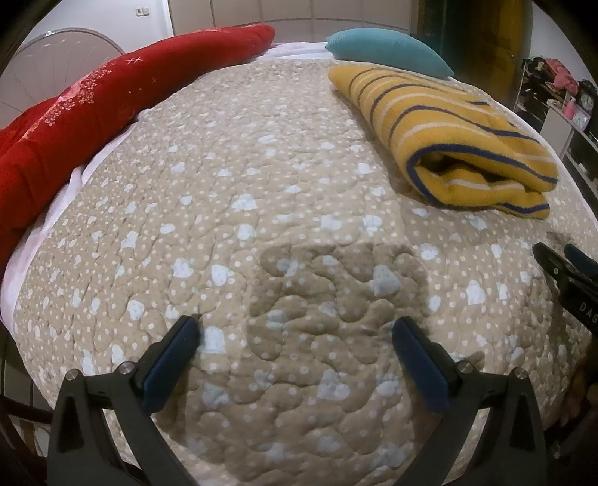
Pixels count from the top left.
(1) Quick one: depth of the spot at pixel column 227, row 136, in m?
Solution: ~0.224 m
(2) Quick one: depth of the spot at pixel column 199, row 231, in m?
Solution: ~0.141 m
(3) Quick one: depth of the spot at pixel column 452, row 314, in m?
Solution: ~0.098 m
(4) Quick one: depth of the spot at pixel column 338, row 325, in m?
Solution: ~0.103 m
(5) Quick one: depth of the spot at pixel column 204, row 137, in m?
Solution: ~0.228 m
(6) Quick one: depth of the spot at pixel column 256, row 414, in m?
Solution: ~0.079 m
